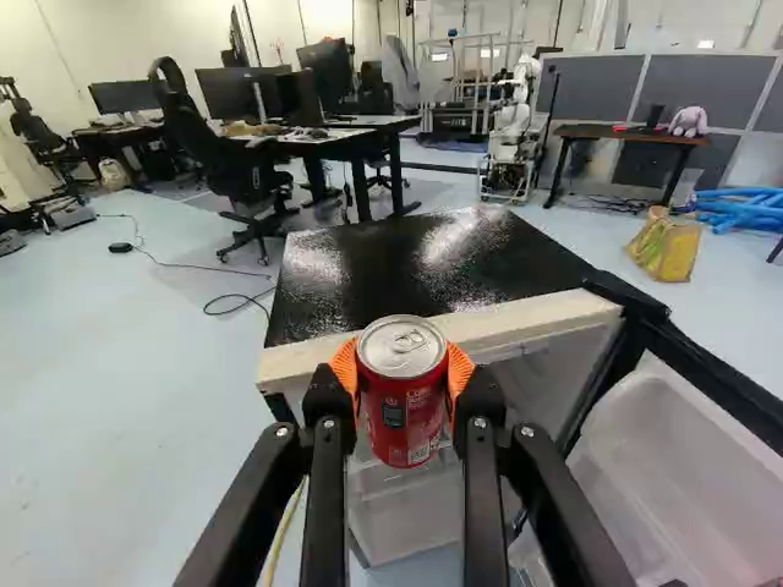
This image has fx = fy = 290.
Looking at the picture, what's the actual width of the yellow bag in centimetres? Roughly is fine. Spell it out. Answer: thirty-eight centimetres
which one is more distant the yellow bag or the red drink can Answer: the yellow bag
